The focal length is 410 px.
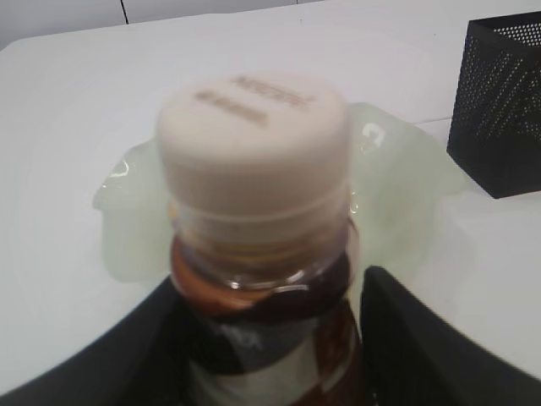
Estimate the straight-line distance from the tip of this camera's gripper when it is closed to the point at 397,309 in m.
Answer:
0.038

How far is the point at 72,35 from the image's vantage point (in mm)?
819

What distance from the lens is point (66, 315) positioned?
0.248 m

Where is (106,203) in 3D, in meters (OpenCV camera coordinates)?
(-0.100, 0.009, 0.251)

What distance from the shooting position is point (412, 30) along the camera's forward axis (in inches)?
25.60

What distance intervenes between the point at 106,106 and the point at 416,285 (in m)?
0.426

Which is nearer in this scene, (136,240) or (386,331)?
(386,331)

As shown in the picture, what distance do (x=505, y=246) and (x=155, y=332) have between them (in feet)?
0.798

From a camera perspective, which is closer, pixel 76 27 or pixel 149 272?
pixel 149 272

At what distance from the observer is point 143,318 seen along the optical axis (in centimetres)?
9.0

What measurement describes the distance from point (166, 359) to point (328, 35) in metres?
0.656

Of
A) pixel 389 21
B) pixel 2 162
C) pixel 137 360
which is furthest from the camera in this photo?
pixel 389 21

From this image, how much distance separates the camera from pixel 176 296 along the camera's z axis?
0.099m

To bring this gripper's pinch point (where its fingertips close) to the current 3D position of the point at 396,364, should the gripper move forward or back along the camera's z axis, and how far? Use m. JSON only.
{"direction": "back", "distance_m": 0.029}

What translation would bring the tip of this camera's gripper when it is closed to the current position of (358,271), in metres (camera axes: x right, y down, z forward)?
(0.050, 0.017, 0.128)

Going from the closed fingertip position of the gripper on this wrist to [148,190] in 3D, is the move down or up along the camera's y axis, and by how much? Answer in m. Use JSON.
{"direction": "up", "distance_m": 0.031}

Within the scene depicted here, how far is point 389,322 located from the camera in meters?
0.094

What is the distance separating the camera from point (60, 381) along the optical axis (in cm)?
6.7

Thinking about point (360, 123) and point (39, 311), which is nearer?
point (39, 311)

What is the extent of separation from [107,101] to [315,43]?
1.041ft

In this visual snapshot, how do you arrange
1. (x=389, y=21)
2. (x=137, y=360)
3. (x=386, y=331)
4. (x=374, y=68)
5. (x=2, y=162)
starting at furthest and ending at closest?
(x=389, y=21)
(x=374, y=68)
(x=2, y=162)
(x=386, y=331)
(x=137, y=360)

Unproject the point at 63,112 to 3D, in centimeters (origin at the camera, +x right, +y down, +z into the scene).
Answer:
(-25.3, -9.2, 50.9)

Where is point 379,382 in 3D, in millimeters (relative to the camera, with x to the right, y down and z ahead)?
(26, 47, 102)

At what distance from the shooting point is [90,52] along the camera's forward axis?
709 millimetres

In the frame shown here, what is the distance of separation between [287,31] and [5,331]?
0.611m

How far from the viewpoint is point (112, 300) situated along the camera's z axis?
9.99 inches

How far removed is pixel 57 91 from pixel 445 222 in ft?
1.712
